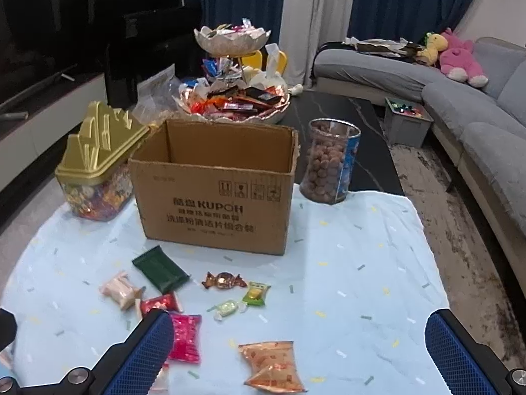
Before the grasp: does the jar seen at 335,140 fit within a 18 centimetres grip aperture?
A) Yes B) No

A

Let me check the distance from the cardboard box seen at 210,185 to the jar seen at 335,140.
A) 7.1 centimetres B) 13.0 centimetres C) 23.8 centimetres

C

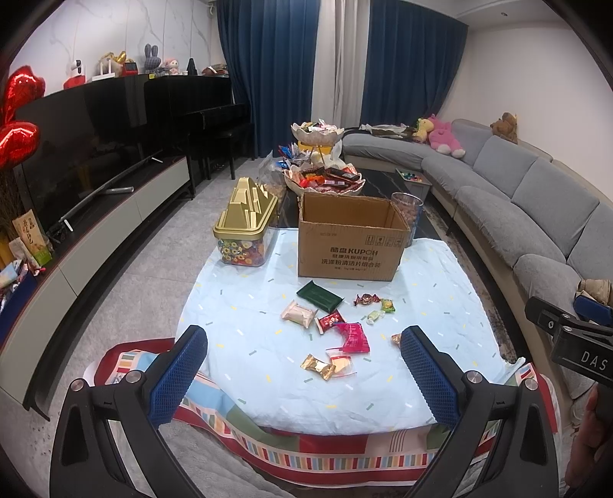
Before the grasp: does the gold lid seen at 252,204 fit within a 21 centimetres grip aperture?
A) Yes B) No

A

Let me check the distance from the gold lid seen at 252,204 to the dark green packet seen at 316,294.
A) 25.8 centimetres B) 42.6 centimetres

A

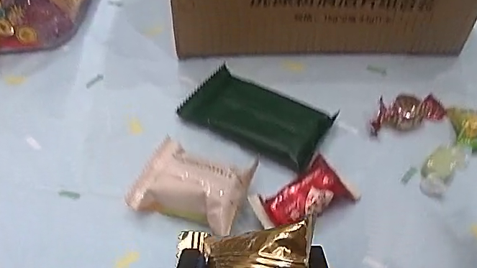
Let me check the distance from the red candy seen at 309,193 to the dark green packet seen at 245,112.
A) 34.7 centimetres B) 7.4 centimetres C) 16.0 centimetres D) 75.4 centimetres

B

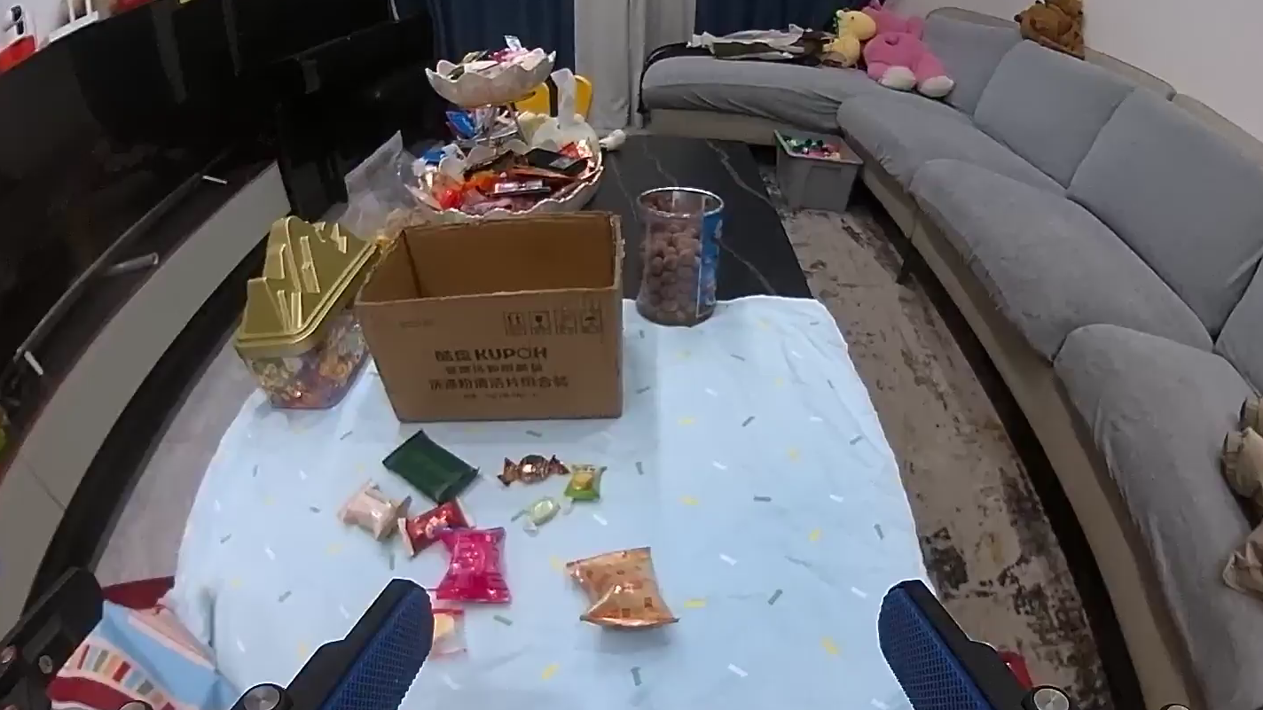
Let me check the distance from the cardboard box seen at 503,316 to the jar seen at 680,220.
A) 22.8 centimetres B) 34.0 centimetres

A

